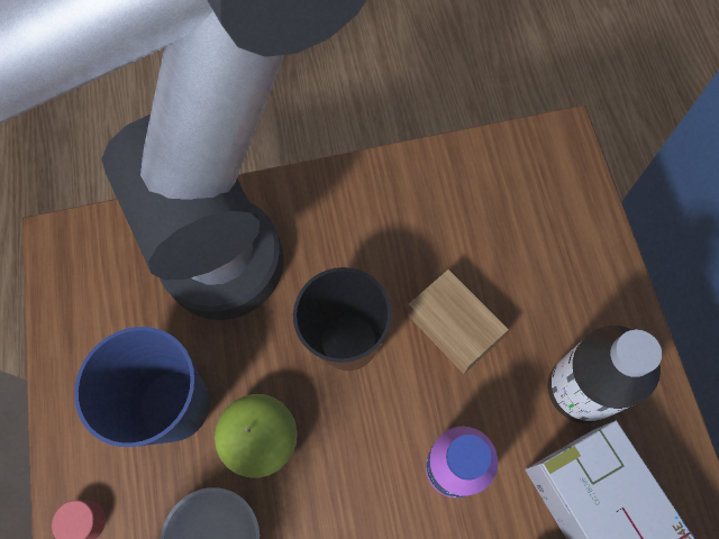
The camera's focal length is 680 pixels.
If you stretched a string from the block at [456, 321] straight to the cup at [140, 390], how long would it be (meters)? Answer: 0.283 m
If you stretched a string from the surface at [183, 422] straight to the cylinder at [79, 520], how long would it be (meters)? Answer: 0.130 m
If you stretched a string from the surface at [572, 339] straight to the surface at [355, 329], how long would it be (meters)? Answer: 0.195 m
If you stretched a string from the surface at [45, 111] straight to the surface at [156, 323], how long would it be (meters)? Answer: 1.091 m
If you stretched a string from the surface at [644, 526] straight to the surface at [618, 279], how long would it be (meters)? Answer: 0.225 m
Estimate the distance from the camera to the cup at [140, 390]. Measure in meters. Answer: 0.594 m
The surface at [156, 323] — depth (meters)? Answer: 0.626 m
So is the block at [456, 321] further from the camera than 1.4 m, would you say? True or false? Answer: false
